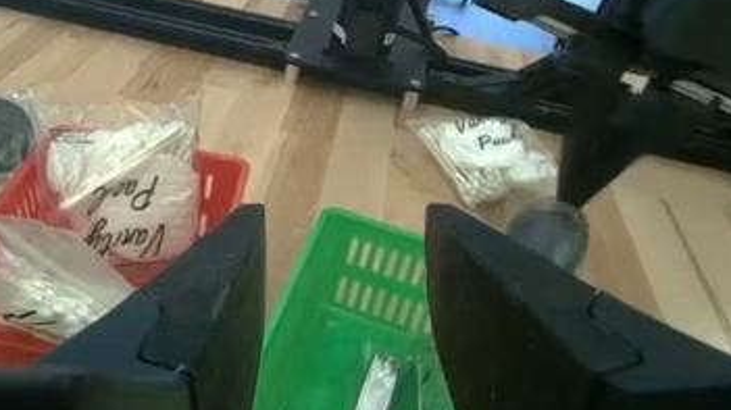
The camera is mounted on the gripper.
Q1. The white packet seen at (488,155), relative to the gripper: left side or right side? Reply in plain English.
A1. With respect to the fingers, the white packet seen at (488,155) is located on the right.

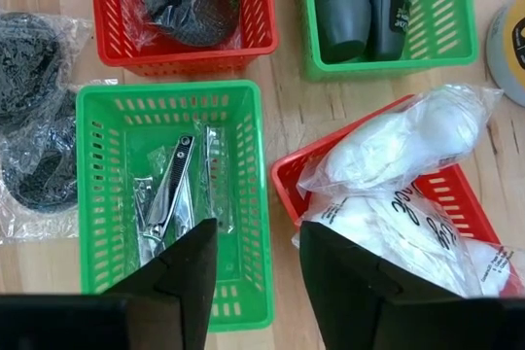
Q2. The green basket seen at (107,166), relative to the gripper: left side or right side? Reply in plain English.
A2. With respect to the fingers, the green basket seen at (107,166) is located on the left.

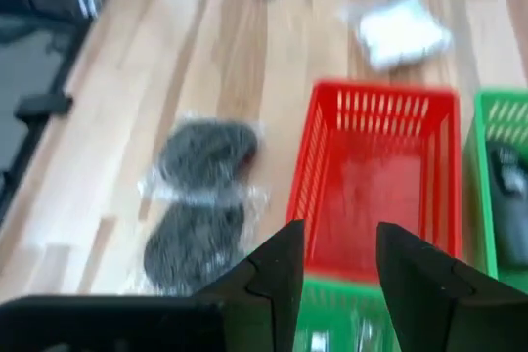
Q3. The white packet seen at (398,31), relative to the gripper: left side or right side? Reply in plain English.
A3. With respect to the fingers, the white packet seen at (398,31) is located on the right.

